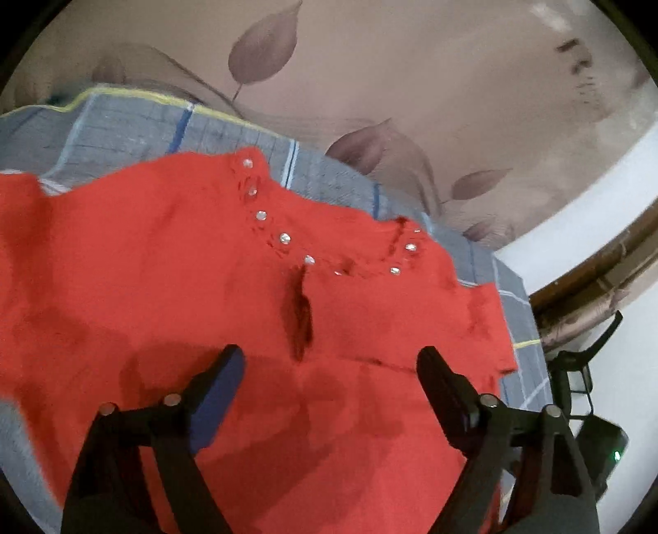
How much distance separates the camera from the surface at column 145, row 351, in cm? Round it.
9 cm
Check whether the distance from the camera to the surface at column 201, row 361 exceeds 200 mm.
no
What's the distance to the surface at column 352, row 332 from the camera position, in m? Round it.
0.16 m
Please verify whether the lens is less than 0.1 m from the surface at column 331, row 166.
no
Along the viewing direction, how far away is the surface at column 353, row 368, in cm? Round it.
15 cm
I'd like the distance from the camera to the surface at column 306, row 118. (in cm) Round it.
22 cm
